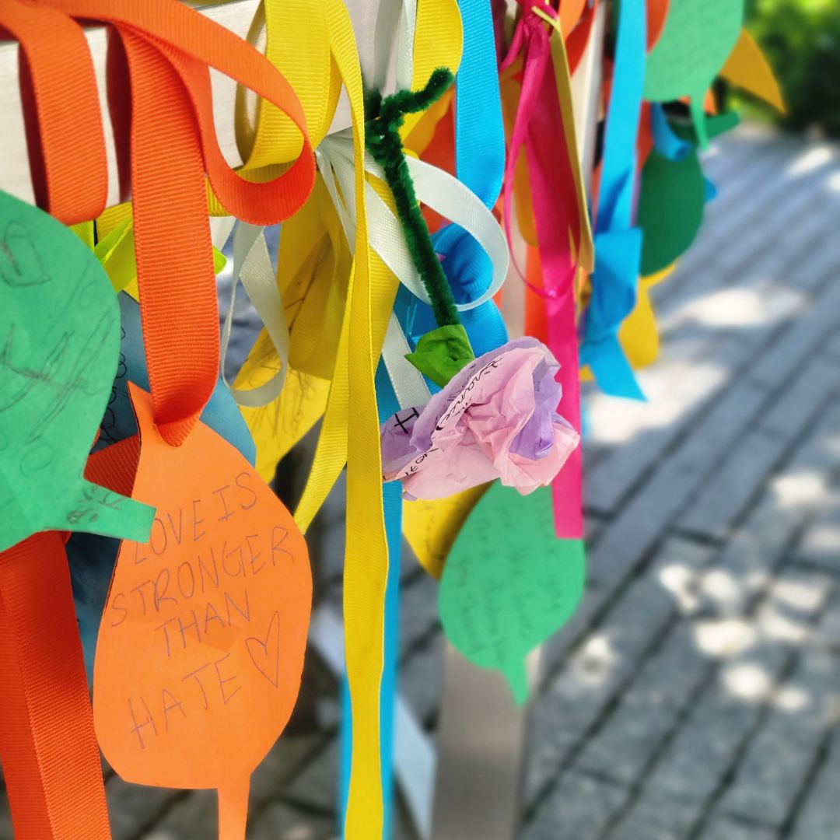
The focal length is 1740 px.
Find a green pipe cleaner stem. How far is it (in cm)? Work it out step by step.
Position in the image: (402, 183)
Edge pixels: (392, 95), (438, 324)
Size in the image = √((438 - 392)² + (324 - 95)²) = 234 px
Real size ≈ 10.1 cm
Distance from the camera = focal length × real size / size in the image = 1740 × 10.1 / 234 = 75.1 cm
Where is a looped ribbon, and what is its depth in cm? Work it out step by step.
Position in the image: (389, 222)
Edge pixels: (315, 155), (506, 271)
Size in the image = √((506 - 315)² + (271 - 155)²) = 223 px
Real size ≈ 9.9 cm
Distance from the camera = focal length × real size / size in the image = 1740 × 9.9 / 223 = 77.2 cm
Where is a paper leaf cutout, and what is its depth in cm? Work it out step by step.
Position in the image: (201, 621)
Edge pixels: (211, 432), (221, 822)
Size in the image = √((221 - 211)² + (822 - 432)²) = 390 px
Real size ≈ 15.4 cm
Distance from the camera = focal length × real size / size in the image = 1740 × 15.4 / 390 = 68.7 cm
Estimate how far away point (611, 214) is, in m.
1.005
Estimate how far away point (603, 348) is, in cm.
106.5
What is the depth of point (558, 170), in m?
0.896
